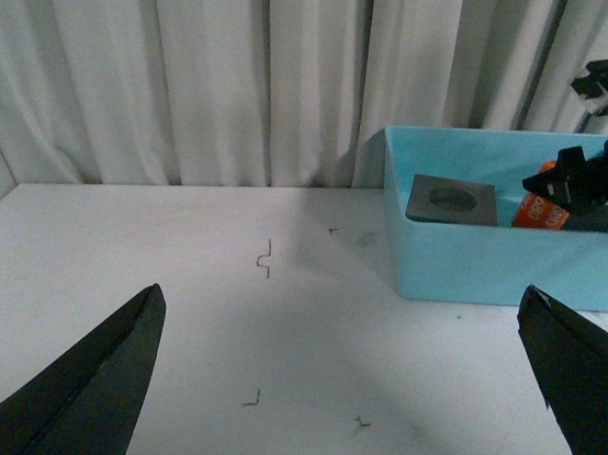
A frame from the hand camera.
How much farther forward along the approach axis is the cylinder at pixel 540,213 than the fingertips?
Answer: 30.0 cm
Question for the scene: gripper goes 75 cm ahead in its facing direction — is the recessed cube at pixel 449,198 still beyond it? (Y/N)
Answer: N
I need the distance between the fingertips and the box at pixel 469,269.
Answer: 36.7 cm
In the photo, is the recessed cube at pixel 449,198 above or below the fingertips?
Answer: above
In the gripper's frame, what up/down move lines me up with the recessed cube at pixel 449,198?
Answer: down: 17.2 cm
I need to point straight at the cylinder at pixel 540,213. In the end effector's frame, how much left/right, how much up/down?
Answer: right: 24.5 cm and down: 16.6 cm
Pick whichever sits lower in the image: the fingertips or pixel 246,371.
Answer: pixel 246,371
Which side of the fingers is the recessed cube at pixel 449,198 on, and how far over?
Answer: right: 16.4 cm
